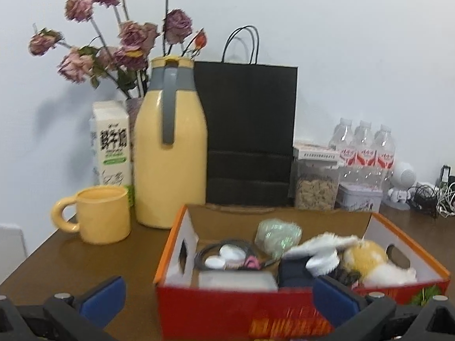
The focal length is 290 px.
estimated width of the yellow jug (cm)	12.9
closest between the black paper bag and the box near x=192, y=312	box
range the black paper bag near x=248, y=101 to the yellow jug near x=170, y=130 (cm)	23.4
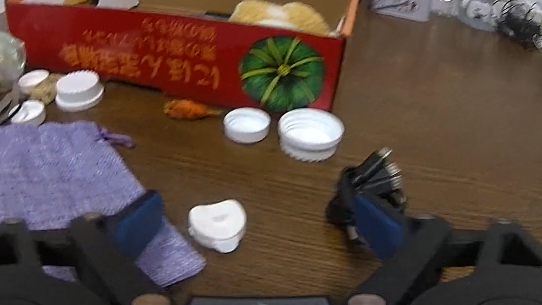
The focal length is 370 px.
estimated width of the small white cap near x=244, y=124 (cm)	3.0
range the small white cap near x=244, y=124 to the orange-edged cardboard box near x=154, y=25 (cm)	9.8
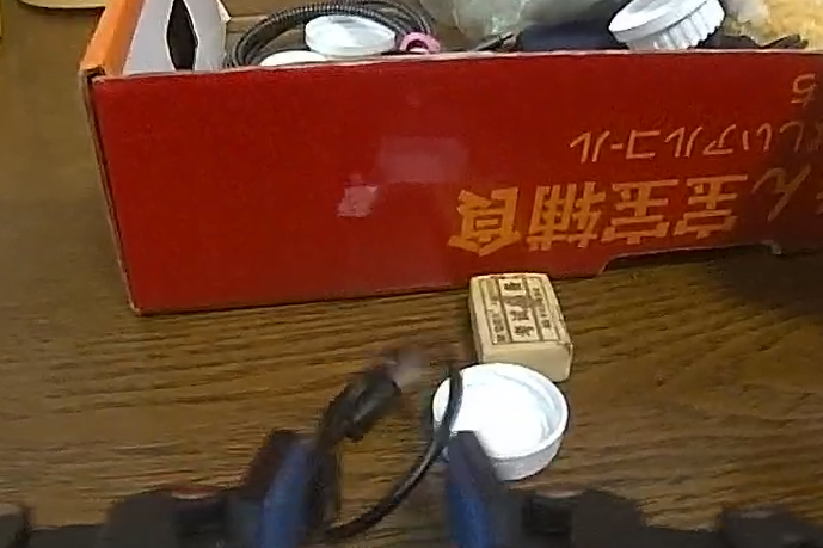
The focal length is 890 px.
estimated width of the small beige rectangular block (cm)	2.3
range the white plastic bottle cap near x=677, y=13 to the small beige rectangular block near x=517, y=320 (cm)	13.6
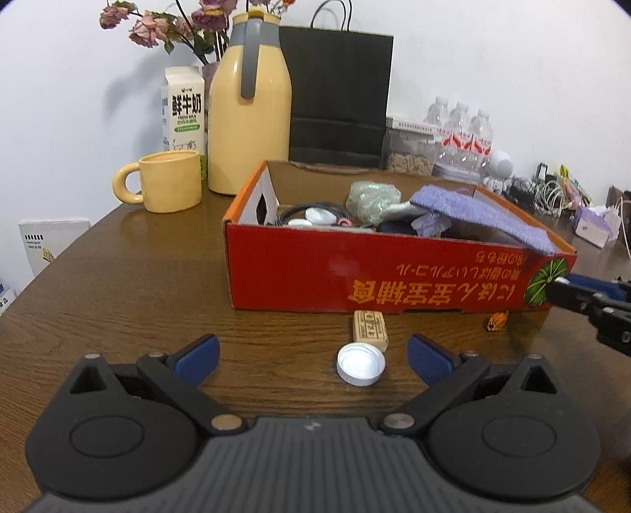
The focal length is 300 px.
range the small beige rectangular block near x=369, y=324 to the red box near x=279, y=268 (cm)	7.3
